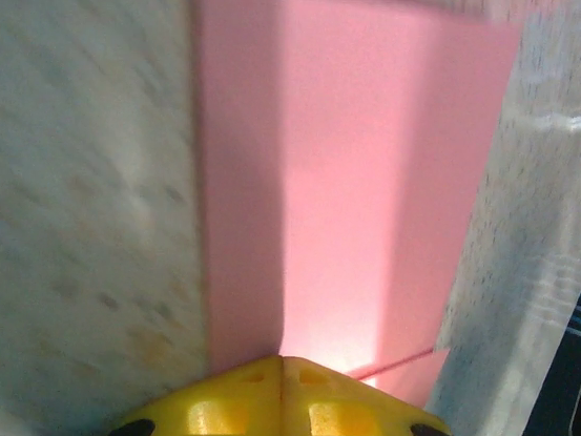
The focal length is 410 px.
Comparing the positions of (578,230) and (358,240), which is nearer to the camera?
(358,240)

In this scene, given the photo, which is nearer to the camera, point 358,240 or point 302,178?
point 302,178

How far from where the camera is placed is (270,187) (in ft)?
0.246

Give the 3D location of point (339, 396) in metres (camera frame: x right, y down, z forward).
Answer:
(0.009, 0.031, 0.071)

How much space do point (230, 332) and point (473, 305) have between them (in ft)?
0.519

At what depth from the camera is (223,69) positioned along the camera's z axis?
2.45 inches

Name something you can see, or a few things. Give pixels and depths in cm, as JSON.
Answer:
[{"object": "paper", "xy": [358, 177], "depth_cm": 9.3}]

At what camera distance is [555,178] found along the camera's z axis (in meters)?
0.255

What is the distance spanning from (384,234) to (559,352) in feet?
2.235

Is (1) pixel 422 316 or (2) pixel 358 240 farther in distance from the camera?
(1) pixel 422 316

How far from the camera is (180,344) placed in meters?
0.070

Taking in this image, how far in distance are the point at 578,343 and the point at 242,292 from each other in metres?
0.726

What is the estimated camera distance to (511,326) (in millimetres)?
285

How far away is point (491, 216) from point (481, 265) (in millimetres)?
25

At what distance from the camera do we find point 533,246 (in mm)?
262

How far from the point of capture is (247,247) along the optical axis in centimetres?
7.5

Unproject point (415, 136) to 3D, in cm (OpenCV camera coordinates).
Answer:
(3.2, -2.1, 10.5)

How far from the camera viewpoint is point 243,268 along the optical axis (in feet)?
0.248
